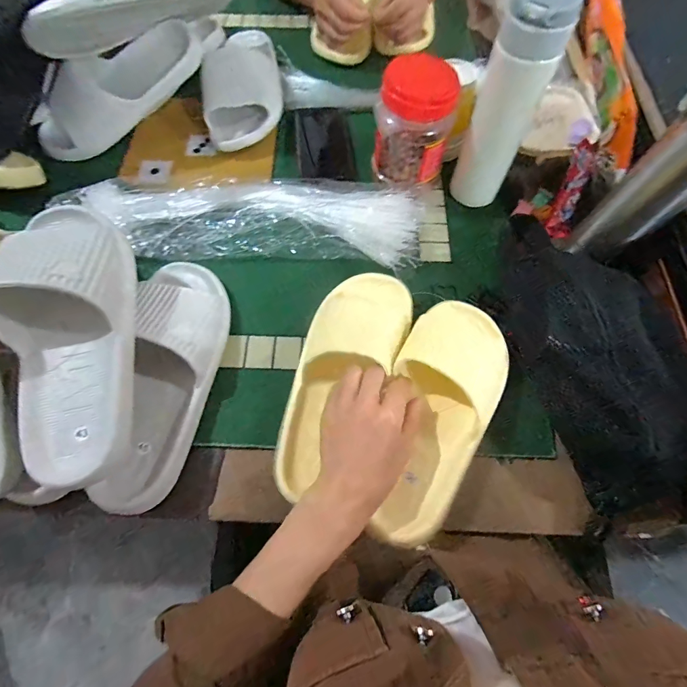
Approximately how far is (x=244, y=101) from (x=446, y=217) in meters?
0.327

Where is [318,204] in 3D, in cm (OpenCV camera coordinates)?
(-3.3, -17.9, 48.6)

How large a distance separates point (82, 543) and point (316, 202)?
3.600 feet

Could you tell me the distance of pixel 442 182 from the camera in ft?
1.762

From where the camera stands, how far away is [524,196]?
0.534 metres

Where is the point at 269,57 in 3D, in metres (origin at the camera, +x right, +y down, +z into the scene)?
(-0.113, -0.440, 0.583)

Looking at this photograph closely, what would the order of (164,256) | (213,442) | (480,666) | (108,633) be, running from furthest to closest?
(108,633) → (164,256) → (213,442) → (480,666)

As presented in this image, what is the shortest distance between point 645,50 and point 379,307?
66.5 cm

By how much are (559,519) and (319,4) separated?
2.496 feet

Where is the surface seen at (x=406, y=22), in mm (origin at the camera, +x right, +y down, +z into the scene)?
(102, -521, 614)

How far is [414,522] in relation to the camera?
33.2 cm

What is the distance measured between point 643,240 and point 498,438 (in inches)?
11.22

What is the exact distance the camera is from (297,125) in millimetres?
568

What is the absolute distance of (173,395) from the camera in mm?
391

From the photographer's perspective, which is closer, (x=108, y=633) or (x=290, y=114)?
(x=290, y=114)

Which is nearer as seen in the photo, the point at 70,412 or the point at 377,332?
the point at 70,412

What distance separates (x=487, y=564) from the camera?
31.5cm

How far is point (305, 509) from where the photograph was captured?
0.303 m

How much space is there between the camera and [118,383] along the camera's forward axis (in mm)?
326

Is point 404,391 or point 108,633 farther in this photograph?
point 108,633

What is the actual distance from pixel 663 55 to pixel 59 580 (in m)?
1.661

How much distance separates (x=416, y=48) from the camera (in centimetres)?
65.4

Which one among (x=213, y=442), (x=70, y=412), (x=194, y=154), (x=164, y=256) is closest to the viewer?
(x=70, y=412)
